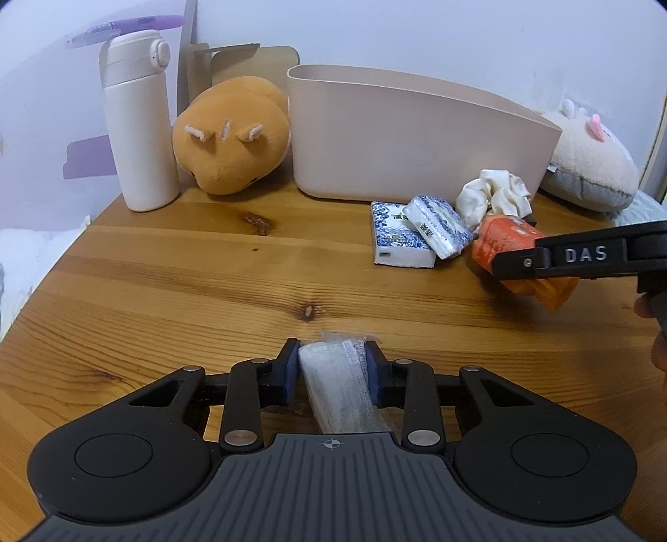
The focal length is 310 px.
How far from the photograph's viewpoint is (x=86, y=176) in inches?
21.21

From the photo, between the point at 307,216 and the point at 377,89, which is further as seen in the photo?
the point at 307,216

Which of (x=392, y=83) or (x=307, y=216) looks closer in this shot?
(x=307, y=216)

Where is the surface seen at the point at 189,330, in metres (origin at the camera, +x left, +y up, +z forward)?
(0.089, -0.036, 0.176)

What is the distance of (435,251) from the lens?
0.707 ft

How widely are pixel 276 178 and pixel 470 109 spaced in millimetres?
213

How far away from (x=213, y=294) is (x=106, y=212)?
0.204m

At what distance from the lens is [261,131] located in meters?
0.234

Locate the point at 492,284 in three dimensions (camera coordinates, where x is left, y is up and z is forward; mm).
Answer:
(-126, -9, 225)

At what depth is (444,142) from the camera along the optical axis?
0.243 meters

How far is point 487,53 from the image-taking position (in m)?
0.442

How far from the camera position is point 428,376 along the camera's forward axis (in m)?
0.090

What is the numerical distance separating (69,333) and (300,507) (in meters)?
0.216

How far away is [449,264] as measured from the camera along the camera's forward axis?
0.239 m

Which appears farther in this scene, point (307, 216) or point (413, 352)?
point (307, 216)

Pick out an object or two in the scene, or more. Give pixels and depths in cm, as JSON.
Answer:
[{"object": "orange plush", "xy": [231, 136], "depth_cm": 23.6}, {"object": "white flask", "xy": [138, 121], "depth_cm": 21.3}]

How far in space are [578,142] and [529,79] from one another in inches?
11.14

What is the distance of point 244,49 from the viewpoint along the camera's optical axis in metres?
0.441
